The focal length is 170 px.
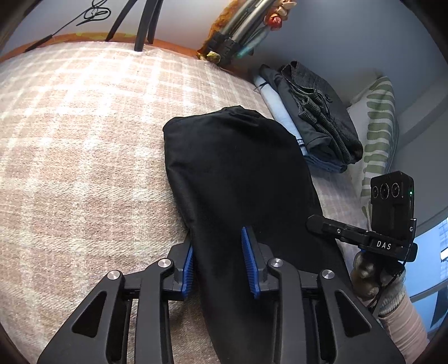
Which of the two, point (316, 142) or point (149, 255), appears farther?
point (316, 142)

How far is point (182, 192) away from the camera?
0.11m

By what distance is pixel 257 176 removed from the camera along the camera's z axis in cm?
15.4

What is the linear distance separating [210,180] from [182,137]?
0.143ft

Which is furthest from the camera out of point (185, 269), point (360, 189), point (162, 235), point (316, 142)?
point (360, 189)

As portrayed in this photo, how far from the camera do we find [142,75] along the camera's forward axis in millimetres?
161

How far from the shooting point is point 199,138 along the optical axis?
0.14 meters

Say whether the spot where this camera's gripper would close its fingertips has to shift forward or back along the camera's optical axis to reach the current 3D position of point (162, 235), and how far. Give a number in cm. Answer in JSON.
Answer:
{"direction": "back", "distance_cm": 2.7}

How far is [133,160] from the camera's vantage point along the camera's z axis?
0.12 metres

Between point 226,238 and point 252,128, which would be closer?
point 226,238

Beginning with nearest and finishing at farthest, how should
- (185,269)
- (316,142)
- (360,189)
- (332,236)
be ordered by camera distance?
1. (185,269)
2. (332,236)
3. (316,142)
4. (360,189)

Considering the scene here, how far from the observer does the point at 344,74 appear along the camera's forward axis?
0.33m

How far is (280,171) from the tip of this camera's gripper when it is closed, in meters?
0.09

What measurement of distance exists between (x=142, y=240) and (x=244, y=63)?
405 millimetres

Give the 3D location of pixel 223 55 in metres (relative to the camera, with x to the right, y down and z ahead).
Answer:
(0.003, -0.243, 0.255)

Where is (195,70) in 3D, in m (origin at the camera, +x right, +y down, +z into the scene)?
(-0.042, -0.183, 0.226)

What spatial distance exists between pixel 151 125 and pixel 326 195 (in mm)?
291

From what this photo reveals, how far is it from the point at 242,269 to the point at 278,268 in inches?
1.55

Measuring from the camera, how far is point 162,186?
4.69 inches

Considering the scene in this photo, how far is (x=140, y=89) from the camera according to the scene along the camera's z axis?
15.0 cm

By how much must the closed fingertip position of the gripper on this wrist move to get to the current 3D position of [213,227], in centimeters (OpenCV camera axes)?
(-0.6, -0.7, -2.0)

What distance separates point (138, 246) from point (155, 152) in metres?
0.07

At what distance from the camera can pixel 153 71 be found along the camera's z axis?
0.574ft

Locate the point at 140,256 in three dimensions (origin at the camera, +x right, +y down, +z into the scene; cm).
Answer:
(-4.9, 4.3, 9.0)

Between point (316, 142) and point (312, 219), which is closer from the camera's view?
point (312, 219)

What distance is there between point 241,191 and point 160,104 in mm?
119

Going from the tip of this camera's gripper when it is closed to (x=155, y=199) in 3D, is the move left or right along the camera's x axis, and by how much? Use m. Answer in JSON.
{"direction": "left", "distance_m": 0.045}
